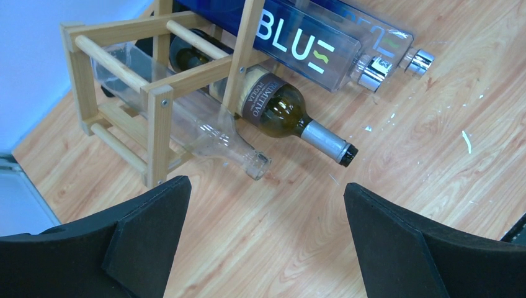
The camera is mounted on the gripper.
1. With the camera turning rightward, would whatever is at the centre of the current view leave the shot later or earlier than the wine rack at x=84, y=38?
later
2. Which side of the image is free of the wine rack at x=84, y=38, left or right?
right
3. A list of the two items meant to run from right to left was accidentally written left to right. Which item heads that mistaken list, the dark green wine bottle at x=271, y=102 or the silver cap at x=375, y=72?
the dark green wine bottle
4. If the image were flipped so that left becomes right, which side of the silver cap at x=375, y=72 would the dark green wine bottle at x=271, y=102 be on, left or right?
right
